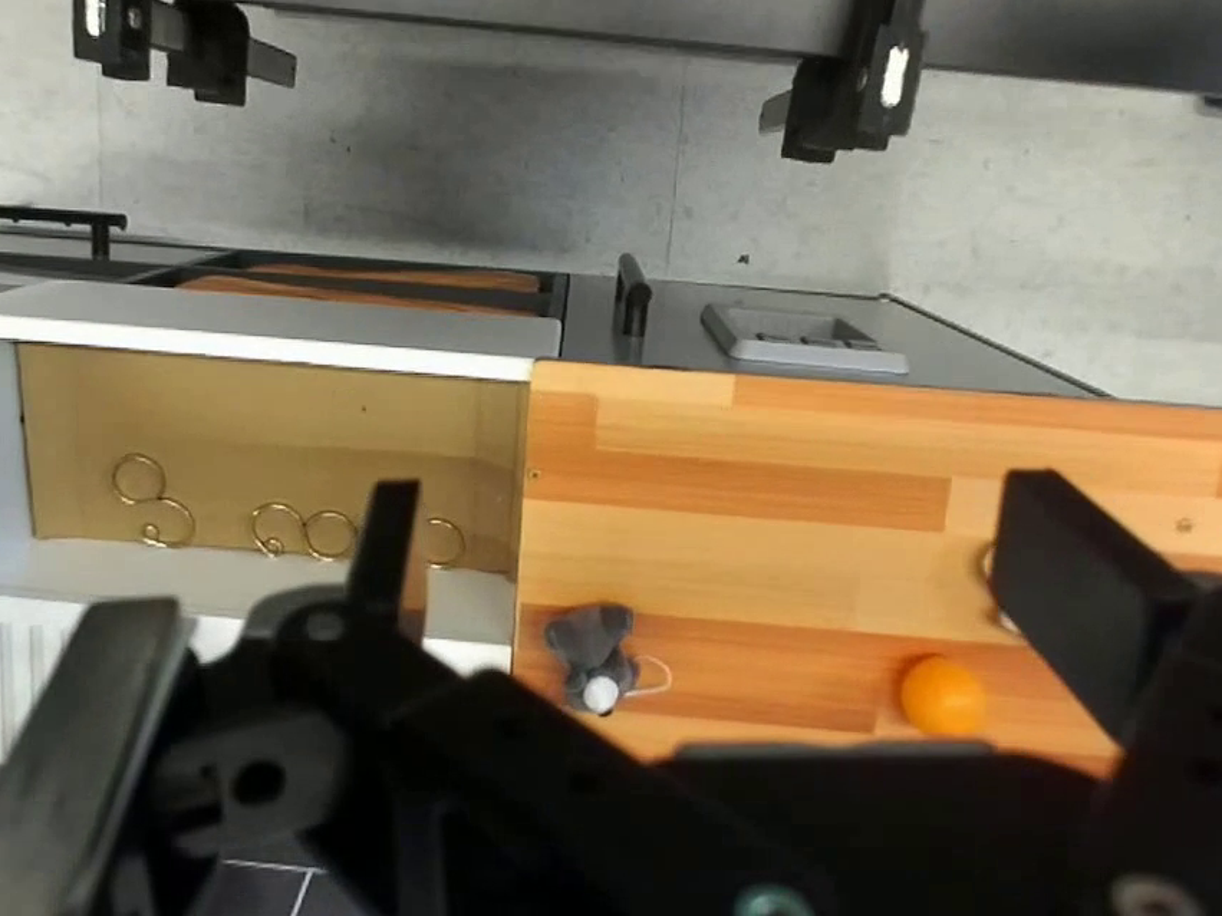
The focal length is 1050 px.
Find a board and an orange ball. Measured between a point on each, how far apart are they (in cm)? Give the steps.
Board: pixel (764, 508), depth ≈ 57.5 cm
Orange ball: pixel (944, 695), depth ≈ 58.6 cm
Offset in the image plane ≈ 14.6 cm
Depth offset = 58.6 - 57.5 = 1.1 cm
Total distance = √(offset in the image plane² + depth offset²) = √(14.6² + 1.1²) = 14.6 cm
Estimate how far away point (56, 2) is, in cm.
111.7
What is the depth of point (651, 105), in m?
1.112
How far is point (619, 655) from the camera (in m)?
0.591
